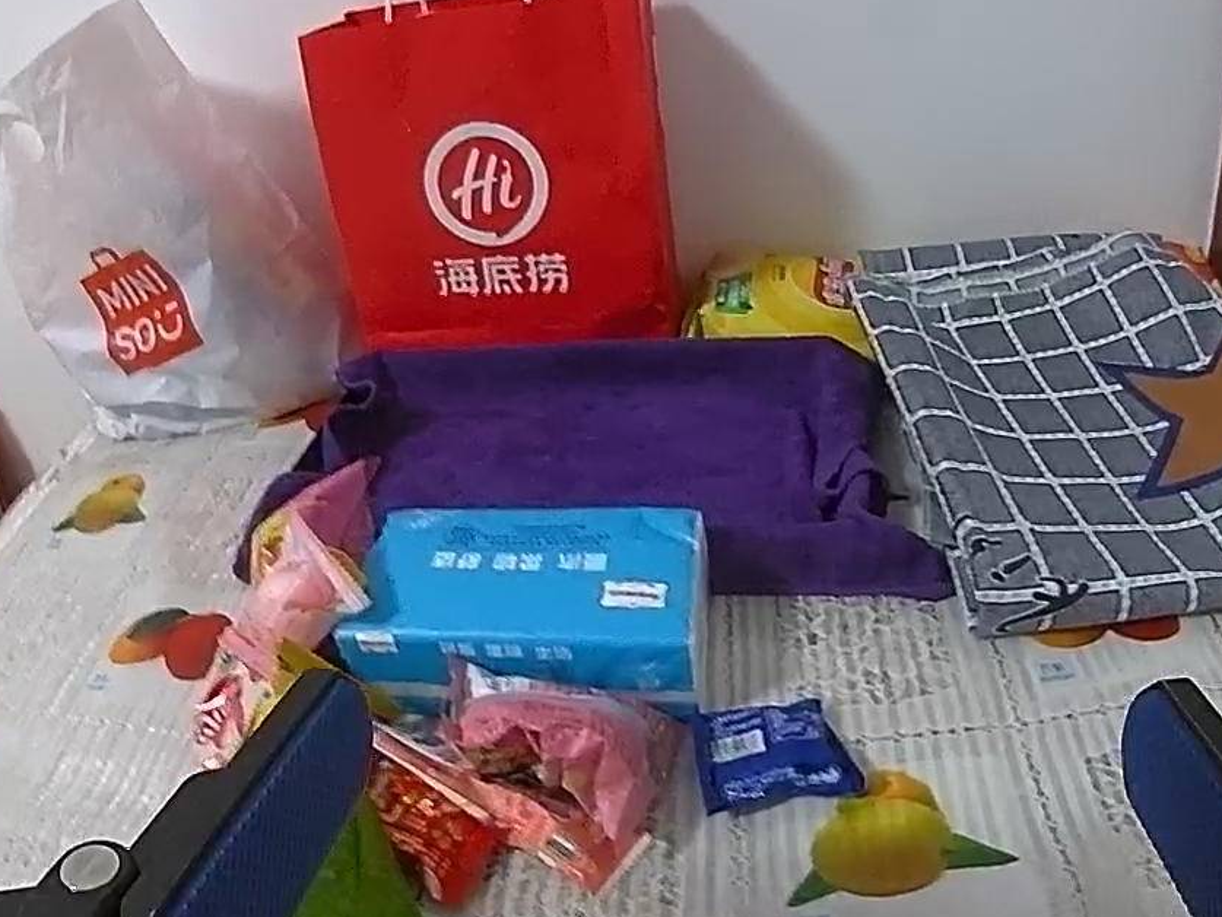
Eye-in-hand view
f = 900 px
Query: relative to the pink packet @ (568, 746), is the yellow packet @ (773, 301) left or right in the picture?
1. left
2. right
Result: 2.
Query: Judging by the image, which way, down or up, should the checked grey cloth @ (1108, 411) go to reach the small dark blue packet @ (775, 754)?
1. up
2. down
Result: 2.
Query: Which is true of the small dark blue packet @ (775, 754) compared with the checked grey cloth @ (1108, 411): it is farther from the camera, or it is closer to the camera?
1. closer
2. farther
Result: 1.
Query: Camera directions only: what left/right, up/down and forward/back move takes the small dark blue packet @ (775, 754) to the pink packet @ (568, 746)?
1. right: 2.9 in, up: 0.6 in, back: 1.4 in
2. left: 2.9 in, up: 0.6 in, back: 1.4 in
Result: 2.
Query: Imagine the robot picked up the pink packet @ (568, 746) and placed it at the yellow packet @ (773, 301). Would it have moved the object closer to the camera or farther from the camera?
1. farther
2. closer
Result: 1.
